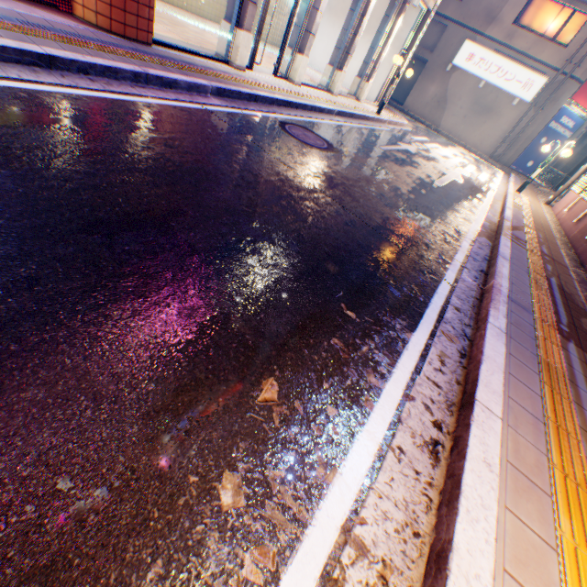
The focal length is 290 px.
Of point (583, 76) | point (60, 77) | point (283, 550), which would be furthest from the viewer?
point (583, 76)

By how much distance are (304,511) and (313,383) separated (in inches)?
29.5

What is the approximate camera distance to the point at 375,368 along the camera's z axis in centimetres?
242

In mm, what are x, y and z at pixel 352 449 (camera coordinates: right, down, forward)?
(372, 982, 1844)

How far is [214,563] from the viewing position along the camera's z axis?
1.24 metres

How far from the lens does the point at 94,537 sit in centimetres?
116

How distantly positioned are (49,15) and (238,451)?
7.53m

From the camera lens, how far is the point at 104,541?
1.17 m

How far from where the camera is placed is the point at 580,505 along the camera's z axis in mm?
1947

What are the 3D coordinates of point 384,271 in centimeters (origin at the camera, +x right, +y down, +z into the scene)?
(114, -28, 367)

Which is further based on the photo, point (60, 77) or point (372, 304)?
point (60, 77)

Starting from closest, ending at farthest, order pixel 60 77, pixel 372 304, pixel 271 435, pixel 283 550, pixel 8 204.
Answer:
pixel 283 550
pixel 271 435
pixel 8 204
pixel 372 304
pixel 60 77

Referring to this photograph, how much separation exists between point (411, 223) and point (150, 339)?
4.91m

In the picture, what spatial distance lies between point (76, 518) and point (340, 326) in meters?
2.02

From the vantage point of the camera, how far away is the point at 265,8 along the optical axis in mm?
7812

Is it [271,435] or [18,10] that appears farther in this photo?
[18,10]

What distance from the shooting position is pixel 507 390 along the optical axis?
8.38ft

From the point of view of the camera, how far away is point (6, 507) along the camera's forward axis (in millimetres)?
1130

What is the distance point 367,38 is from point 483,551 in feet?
67.7

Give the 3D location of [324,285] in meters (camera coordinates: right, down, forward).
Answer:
(0.31, -0.08, 2.95)

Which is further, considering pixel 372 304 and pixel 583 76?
pixel 583 76

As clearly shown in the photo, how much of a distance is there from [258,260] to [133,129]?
8.45ft

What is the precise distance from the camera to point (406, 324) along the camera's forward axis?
9.98 feet
